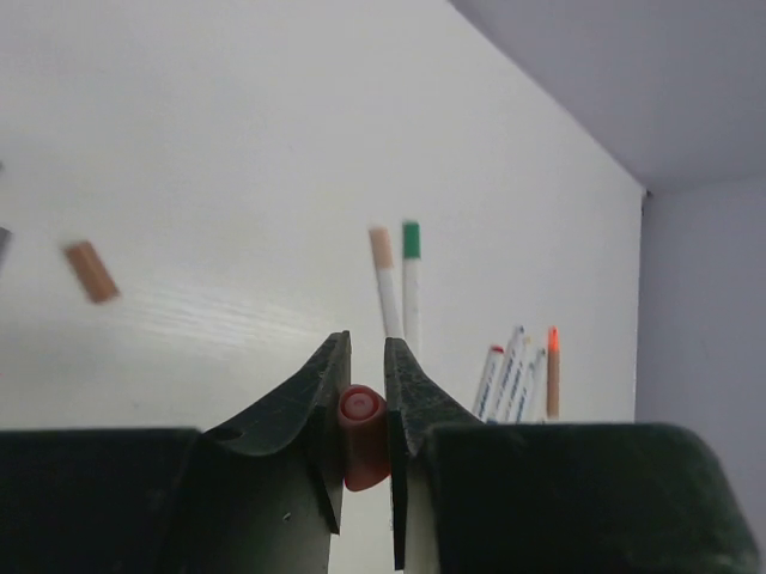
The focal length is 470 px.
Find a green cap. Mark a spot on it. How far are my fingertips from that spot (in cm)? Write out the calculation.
Where the fingertips would meet: pixel (368, 344), depth ~ 14.9 cm
Green cap: pixel (411, 227), depth ~ 38.2 cm
Forward = object depth - fingertip depth = 38.2 - 14.9 = 23.3 cm
Right of the fingertips ~ 2.6 cm
Down from the fingertips ~ -7.0 cm
Distance = sqrt(forward**2 + right**2 + down**2) = sqrt(23.3**2 + 2.6**2 + (-7.0)**2) = 24.5 cm
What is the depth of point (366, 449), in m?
0.109
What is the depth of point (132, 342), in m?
0.243
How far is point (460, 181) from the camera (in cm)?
43.5
